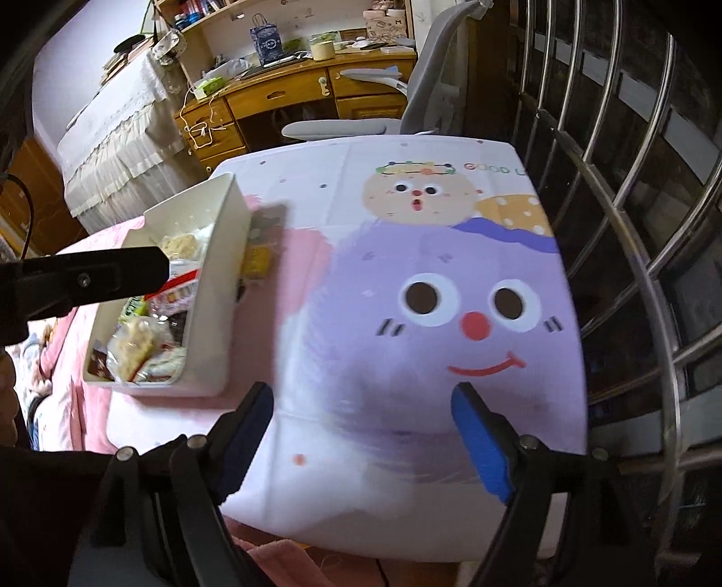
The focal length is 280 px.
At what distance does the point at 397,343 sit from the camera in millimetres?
278

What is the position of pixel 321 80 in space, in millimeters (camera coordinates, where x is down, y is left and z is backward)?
(-919, 163, -810)

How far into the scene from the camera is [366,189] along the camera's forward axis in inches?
15.55

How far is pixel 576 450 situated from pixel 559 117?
1.843 feet

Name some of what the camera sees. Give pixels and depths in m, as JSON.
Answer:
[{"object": "grey chair", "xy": [424, 100], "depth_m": 0.465}, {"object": "wooden desk", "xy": [293, 90], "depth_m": 0.853}]

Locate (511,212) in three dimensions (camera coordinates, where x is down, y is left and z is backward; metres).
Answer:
(-0.142, -0.214, -0.338)

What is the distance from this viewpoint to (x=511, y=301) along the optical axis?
0.278 metres

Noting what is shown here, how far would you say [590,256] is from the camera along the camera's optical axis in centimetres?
33.7

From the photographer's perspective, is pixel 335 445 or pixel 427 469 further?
pixel 335 445

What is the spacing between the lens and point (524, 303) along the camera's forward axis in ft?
0.902

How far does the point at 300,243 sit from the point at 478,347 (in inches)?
10.18

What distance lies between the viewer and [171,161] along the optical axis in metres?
1.070

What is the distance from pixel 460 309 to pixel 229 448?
26.2cm

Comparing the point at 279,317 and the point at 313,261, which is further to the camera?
the point at 313,261

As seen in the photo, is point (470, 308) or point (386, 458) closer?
point (386, 458)

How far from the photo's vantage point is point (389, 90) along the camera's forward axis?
835mm

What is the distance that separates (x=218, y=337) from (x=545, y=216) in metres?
0.465

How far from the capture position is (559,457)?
6.1 cm
